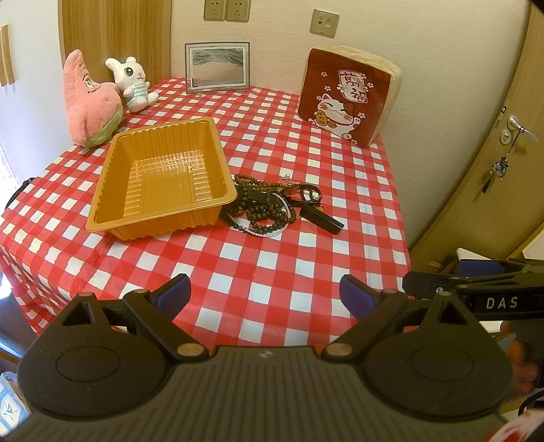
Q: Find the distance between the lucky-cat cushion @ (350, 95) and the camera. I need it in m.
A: 0.576 meters
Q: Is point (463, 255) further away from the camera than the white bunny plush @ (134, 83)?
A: yes
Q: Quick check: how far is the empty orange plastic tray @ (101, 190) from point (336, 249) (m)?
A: 0.383 meters
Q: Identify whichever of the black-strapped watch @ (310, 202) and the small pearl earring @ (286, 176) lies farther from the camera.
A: the small pearl earring
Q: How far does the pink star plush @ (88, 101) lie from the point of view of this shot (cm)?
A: 42.5 centimeters
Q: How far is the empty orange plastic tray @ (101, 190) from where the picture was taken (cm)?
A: 33.6 centimeters
